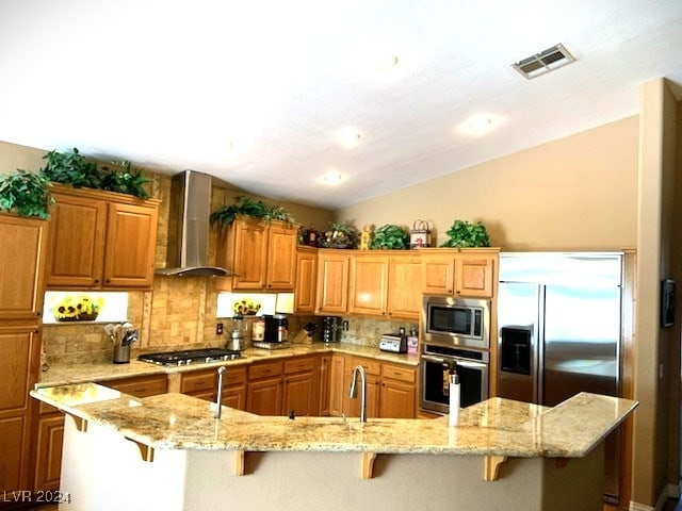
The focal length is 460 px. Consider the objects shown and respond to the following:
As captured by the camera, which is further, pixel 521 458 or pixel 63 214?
pixel 63 214

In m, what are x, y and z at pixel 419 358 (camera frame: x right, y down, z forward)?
(0.85, 1.11, 4.97)

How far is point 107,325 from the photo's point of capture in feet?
13.7

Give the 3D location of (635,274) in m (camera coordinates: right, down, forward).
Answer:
(2.43, 0.15, 3.79)

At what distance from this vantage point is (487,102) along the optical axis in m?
3.74

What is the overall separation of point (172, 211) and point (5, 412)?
2259 mm

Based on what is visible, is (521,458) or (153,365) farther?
(153,365)

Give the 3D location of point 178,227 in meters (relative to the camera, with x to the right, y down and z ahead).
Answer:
(-1.64, -0.28, 4.61)

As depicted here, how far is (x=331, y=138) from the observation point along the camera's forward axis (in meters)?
4.18

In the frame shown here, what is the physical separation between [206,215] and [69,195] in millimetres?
1313

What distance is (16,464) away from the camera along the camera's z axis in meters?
3.17

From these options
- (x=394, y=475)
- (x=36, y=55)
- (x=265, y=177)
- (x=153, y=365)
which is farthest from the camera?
(x=265, y=177)

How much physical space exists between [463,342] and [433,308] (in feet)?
1.59

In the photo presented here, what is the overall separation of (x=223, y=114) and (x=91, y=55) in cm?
103

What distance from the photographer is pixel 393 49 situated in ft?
9.42

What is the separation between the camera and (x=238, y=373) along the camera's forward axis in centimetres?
459

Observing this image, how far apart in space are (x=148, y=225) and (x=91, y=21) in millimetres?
2098

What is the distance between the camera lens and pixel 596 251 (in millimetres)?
3982

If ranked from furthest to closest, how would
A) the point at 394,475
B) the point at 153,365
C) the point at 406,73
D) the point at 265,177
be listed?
1. the point at 265,177
2. the point at 153,365
3. the point at 406,73
4. the point at 394,475

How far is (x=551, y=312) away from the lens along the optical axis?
408 centimetres

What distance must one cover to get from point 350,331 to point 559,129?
11.4 feet

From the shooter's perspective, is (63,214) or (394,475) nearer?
(394,475)

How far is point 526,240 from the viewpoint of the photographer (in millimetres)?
4879
